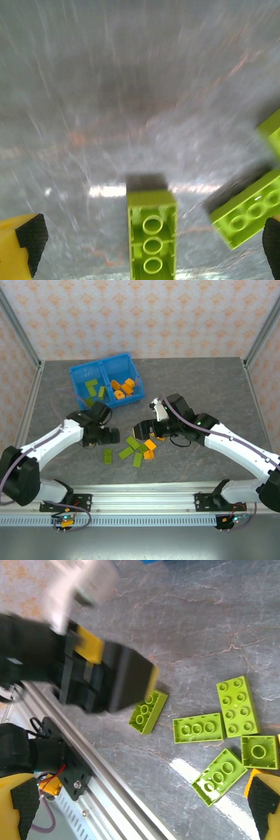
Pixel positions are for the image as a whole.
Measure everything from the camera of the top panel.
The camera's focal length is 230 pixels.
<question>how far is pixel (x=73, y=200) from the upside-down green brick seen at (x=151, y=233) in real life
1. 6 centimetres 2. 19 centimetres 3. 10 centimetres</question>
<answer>1. 6 centimetres</answer>
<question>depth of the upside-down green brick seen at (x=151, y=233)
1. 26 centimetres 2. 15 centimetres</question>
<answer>2. 15 centimetres</answer>
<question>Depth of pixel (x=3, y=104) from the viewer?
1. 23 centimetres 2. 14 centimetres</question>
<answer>2. 14 centimetres</answer>
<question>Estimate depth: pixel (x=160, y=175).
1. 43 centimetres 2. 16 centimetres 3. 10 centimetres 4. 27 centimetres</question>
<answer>2. 16 centimetres</answer>
